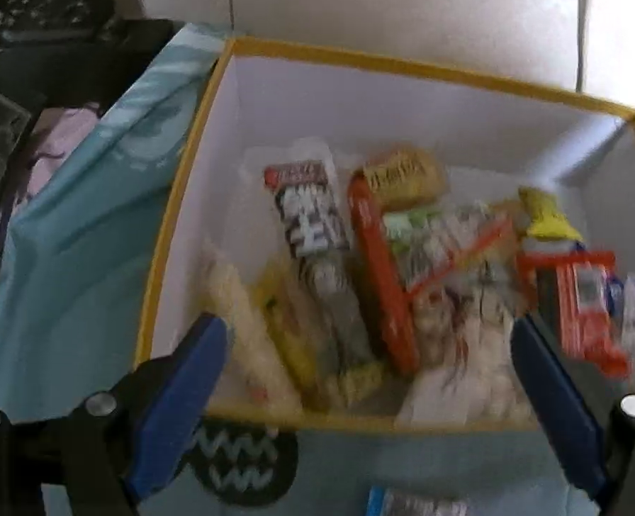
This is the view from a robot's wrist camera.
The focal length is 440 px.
At what distance from the camera does the yellow-rimmed box seen at (x=422, y=72) appear, in cm? No need to be exact.
approx. 27 centimeters
How much distance separates the camera from the long red bar seen at (x=382, y=275), in cm? No need to be exact.
approx. 25 centimeters
Work out which of the spot at pixel (x=518, y=404) and the spot at pixel (x=404, y=92) is closer to the camera.
the spot at pixel (x=518, y=404)
Give me the depth of the spot at pixel (x=236, y=203). Use cm. No need to be exact.
approx. 34 centimeters
From the camera, how far is the spot at pixel (x=505, y=260), in cm? No need to be exact.
approx. 25 centimeters
